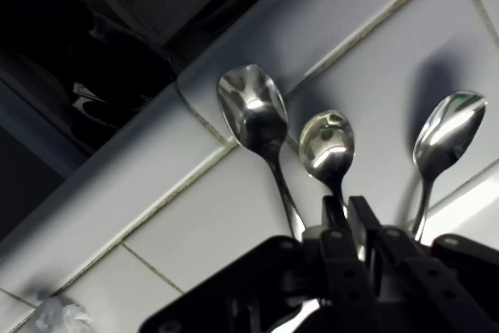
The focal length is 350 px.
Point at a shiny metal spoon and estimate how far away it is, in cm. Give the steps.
Position in the image: (326, 138)
Edges: (299, 158), (350, 164)
Size in the image = sqrt((350 - 299)^2 + (164 - 158)^2) = 51 px
Real size: about 2.7 cm
Depth = focal length * real size / size in the image = 350 * 2.7 / 51 = 18.5 cm
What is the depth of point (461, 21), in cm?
17.3
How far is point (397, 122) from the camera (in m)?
0.189
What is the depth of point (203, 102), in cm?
17.5
